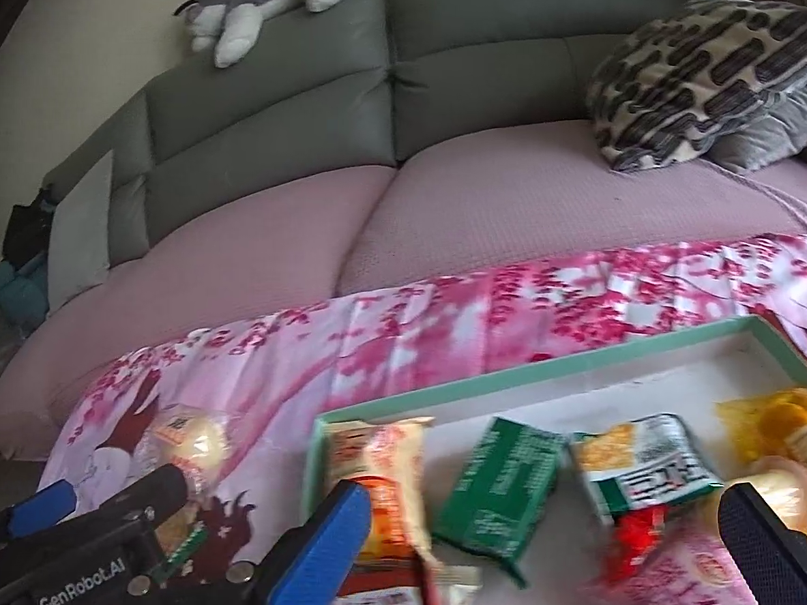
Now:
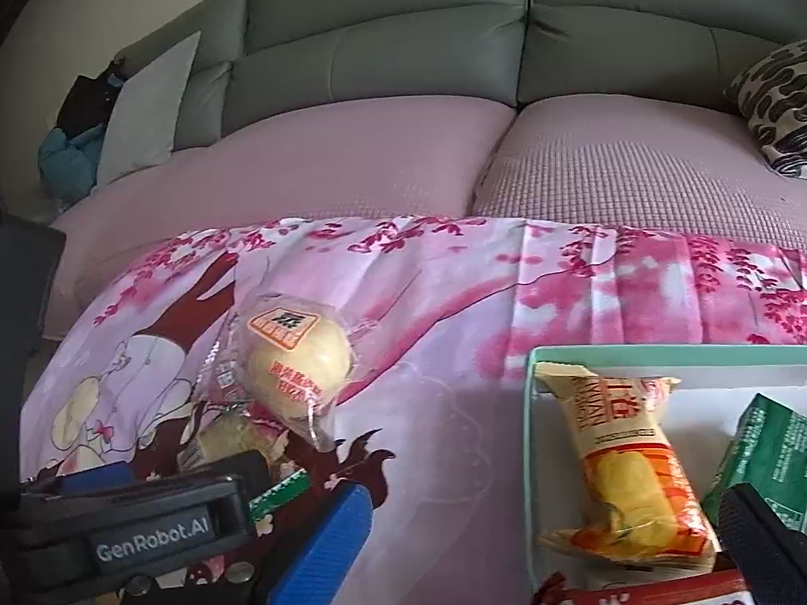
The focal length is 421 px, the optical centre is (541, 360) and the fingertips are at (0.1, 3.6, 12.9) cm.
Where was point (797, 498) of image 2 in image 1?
[514, 508]
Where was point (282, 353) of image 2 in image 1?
[175, 447]
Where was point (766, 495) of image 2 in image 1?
[482, 507]
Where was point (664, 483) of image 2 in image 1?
[373, 506]
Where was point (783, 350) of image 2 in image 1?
[554, 364]
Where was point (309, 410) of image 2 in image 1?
[196, 484]
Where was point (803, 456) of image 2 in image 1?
[529, 468]
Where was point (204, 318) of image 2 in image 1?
[140, 428]
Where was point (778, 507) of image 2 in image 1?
[494, 517]
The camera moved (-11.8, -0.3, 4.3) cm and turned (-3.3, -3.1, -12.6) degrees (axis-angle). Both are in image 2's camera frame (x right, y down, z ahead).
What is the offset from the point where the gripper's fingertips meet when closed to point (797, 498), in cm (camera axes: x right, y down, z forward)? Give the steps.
In image 1: (514, 508)
Lens distortion: too large to triangulate
Depth by eye ≈ 14.0 cm
Right of the camera ≈ 10.3 cm
Down from the camera ≈ 5.6 cm
Offset = (right, down, depth) - fingertips = (10.3, 5.6, 14.0) - (0.1, 3.6, 12.9) = (10.2, 2.0, 1.1) cm
Between the fingers? no
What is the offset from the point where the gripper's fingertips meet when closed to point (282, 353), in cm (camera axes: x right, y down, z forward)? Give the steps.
In image 1: (175, 447)
Lens distortion: too large to triangulate
Depth by eye ≈ 16.3 cm
Right of the camera ≈ -11.6 cm
Down from the camera ≈ -0.3 cm
Offset = (right, down, depth) - fingertips = (-11.6, -0.3, 16.3) - (0.1, 3.6, 12.9) = (-11.7, -3.9, 3.4) cm
Between the fingers? no
